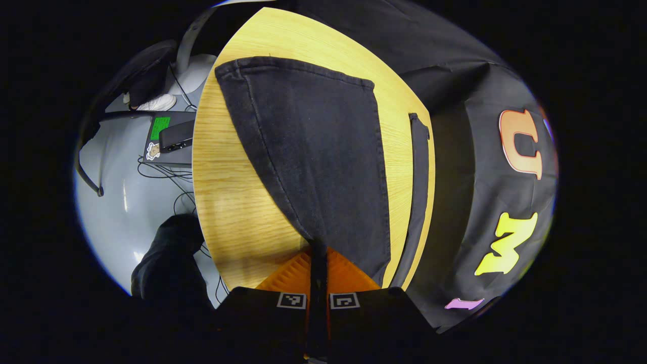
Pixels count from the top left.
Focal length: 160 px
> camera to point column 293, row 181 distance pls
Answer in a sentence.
It's roughly 126mm from the lens.
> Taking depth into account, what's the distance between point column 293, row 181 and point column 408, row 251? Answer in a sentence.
That's roughly 459mm.
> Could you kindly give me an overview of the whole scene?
A piece of dark denim lies on a light wood-grain table, with a narrow dark strip beside it and a gripper with orange parts and square markers at the bottom. To the left is a grey floor with cables and some dark items, and to the right hangs a black cloth with colorful letters on it.
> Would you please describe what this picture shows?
A wrist or hand-held gripper camera looks down at dark denim fabric laid on a light wooden tabletop, with a black cloth bearing colorful letters off to the right.
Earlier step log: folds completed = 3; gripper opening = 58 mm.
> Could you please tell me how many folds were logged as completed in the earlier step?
3 folds
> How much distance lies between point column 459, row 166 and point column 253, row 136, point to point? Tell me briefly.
Just about 823mm.
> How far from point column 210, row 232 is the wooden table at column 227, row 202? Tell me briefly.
roughly 28mm
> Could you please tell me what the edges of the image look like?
Black, with a rounded fisheye border
